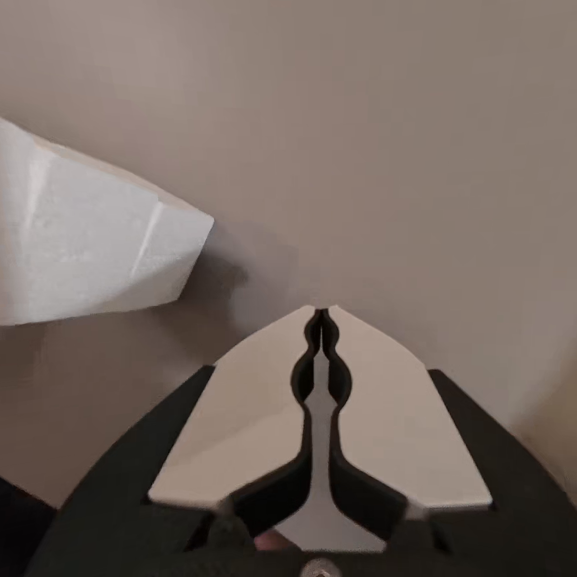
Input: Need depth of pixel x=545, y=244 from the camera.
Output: Around 6.3 inches
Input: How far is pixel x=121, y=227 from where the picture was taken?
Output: Around 5.1 inches
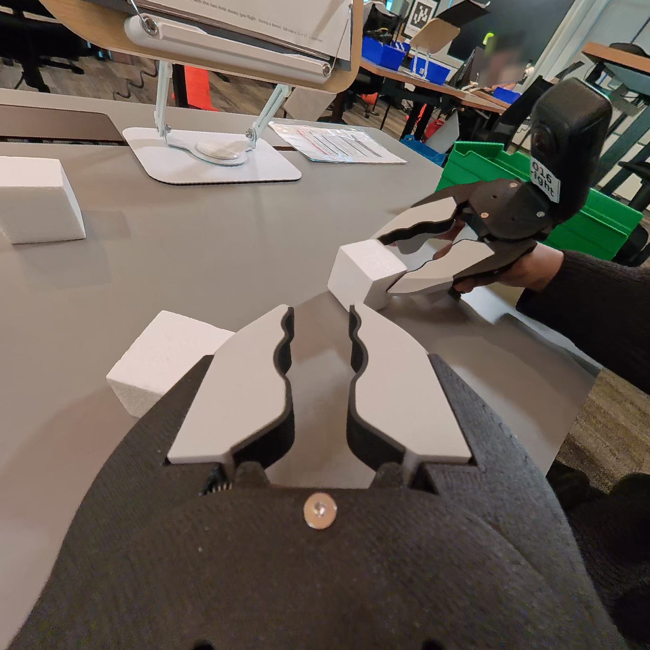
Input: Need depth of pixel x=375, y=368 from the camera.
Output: Around 3.4 inches
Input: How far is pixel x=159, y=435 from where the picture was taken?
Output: Around 2.6 inches
